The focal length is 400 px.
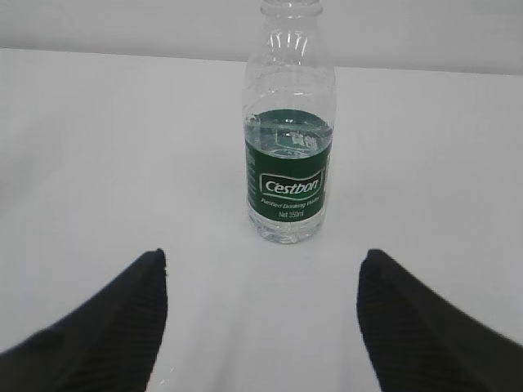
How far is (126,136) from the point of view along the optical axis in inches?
16.35

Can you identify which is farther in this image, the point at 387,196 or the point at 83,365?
the point at 387,196

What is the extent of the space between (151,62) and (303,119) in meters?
0.40

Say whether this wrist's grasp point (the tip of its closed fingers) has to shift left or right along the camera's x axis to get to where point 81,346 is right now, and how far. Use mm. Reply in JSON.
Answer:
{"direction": "left", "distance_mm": 31}

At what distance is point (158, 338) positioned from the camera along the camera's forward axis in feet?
0.37

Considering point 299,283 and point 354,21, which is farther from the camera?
point 354,21

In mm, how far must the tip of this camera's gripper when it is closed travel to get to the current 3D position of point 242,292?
149

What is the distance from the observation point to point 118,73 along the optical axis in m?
0.54

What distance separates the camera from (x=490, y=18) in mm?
480

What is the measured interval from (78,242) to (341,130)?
10.41 inches

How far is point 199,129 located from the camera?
42.3 centimetres

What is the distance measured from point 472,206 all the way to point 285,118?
7.18 inches

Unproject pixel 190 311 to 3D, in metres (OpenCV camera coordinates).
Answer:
(-0.045, 0.082, 0.252)

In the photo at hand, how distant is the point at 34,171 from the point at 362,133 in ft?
1.03

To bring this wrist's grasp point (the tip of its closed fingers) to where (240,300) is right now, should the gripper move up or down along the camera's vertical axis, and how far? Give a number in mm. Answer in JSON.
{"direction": "down", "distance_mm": 51}

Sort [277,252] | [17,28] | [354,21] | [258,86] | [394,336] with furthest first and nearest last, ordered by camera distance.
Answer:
[17,28] > [354,21] > [277,252] > [258,86] > [394,336]

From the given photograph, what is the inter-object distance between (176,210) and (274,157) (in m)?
0.12

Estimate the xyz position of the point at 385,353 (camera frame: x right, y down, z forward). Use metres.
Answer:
(0.030, 0.042, 0.099)

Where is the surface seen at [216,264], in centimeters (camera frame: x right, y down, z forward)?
(-3.2, 5.8, 28.1)

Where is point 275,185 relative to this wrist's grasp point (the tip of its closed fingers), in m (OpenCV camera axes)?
(0.009, -0.023, 0.133)

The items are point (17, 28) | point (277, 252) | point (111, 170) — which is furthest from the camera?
point (17, 28)

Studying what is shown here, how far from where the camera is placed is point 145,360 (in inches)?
3.97

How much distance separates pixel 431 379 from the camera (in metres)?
0.07

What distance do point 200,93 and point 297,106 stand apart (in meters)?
0.28

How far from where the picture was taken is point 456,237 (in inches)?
11.57

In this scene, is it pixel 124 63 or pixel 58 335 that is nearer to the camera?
pixel 58 335

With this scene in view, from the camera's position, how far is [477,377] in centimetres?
6.1
